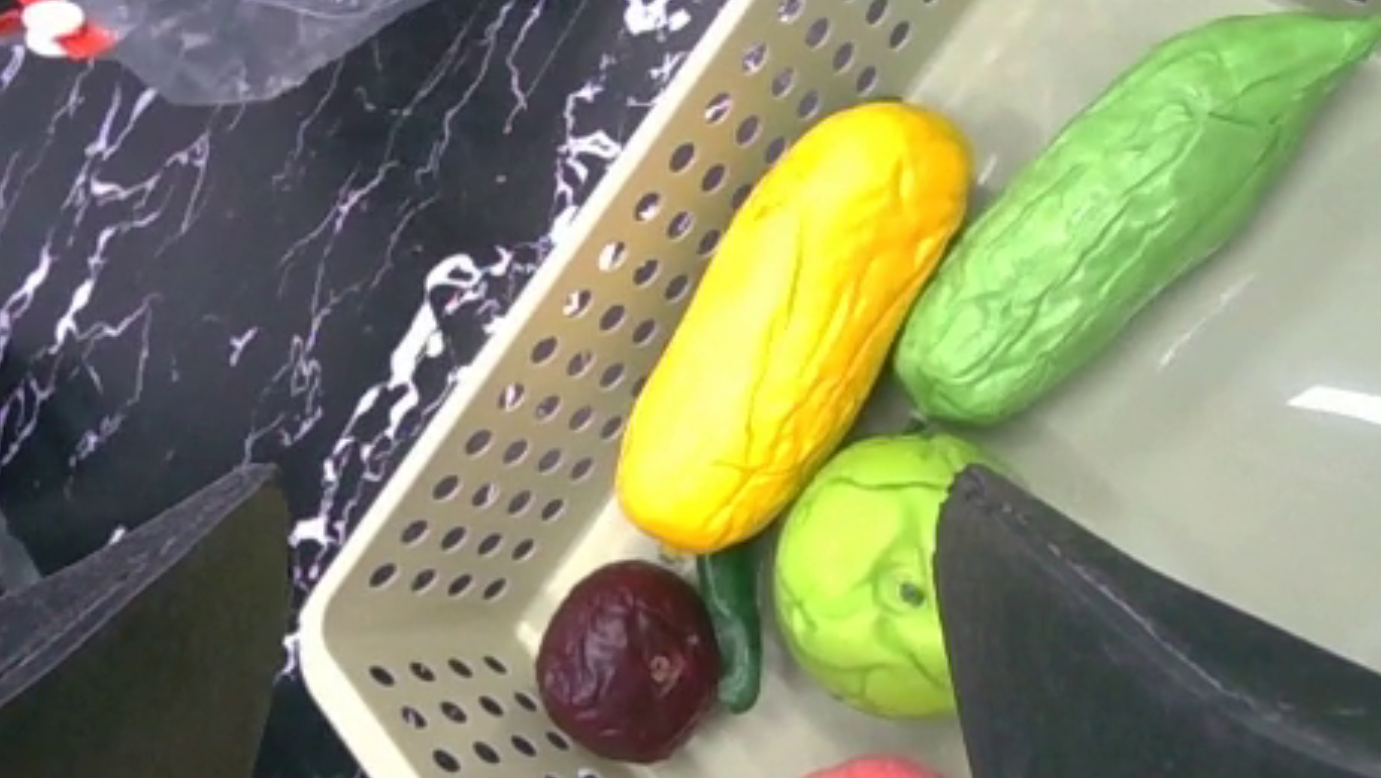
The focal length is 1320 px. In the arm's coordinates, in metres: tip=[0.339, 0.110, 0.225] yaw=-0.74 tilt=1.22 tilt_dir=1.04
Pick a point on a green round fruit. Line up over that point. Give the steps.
Green round fruit: at (861, 622)
Spot straight below the gripper: (1033, 605)
Error right in the image ≈ -0.022 m
Error up in the image ≈ -0.007 m
Image right, in the arm's axes = (cos(yaw), sin(yaw)) = (cos(-0.74), sin(-0.74)) = (0.738, -0.674)
Image up, in the arm's axes = (-sin(yaw), cos(yaw)) = (0.674, 0.738)
Move = error right · image right + error up · image up = -0.022 · (0.738, -0.674) + (-0.007) · (0.674, 0.738) = (-0.021, 0.010) m
Target = tip + move = (0.339, 0.110) + (-0.021, 0.010) = (0.318, 0.120) m
Distance to move = √((-0.021)² + 0.010²) = 0.023 m
Lined up to begin with (within 0.02 m)? 0.023 ≥ 0.02, so no
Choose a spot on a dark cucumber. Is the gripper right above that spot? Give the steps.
Dark cucumber: at (725, 570)
Spot straight below the gripper: (1033, 605)
Error right in the image ≈ -0.071 m
Error up in the image ≈ 0.010 m
Image right, in the arm's axes = (cos(yaw), sin(yaw)) = (cos(-0.74), sin(-0.74)) = (0.738, -0.674)
Image up, in the arm's axes = (-sin(yaw), cos(yaw)) = (0.674, 0.738)
Move = error right · image right + error up · image up = -0.071 · (0.738, -0.674) + 0.010 · (0.674, 0.738) = (-0.046, 0.055) m
Target = tip + move = (0.339, 0.110) + (-0.046, 0.055) = (0.293, 0.165) m
Distance to move = √((-0.046)² + 0.055²) = 0.072 m
Lined up (within 0.02 m)? 0.072 ≥ 0.02, so no
